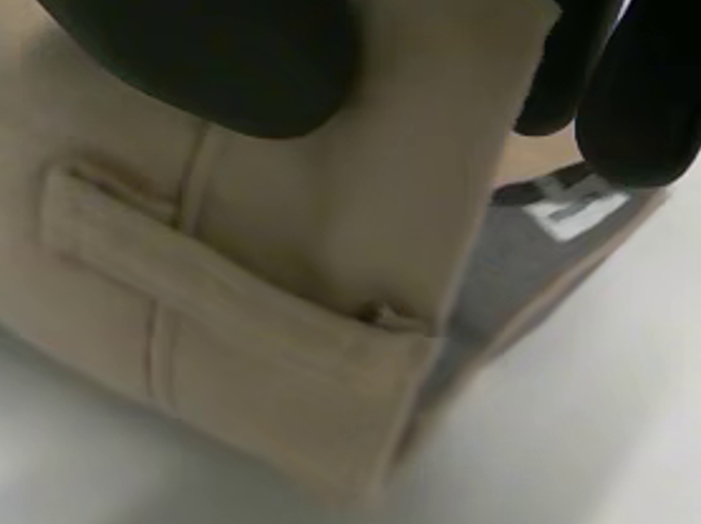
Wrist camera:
What's the depth of the spot at column 636, row 457 in this frame? Tell me briefly.

About 33.0 centimeters from the camera.

Depth to the spot at column 588, row 454, please. Tell me briefly.

Depth: 32.3 centimeters.

Please report the distance between the lens and the spot at column 699, row 502. Tell me briefly.

Close to 32.6 centimeters.

